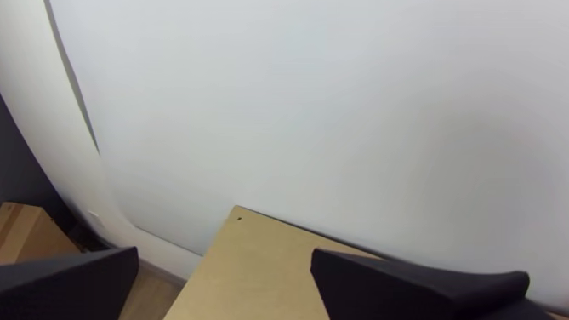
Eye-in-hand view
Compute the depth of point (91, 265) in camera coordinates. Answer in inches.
~2.5 in.
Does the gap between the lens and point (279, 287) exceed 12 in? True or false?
True.
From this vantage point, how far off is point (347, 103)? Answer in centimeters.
~38.2 cm.
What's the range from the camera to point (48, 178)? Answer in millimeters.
~1018 mm.
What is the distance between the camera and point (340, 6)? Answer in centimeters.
~30.1 cm.
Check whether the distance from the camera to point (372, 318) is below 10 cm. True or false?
True.
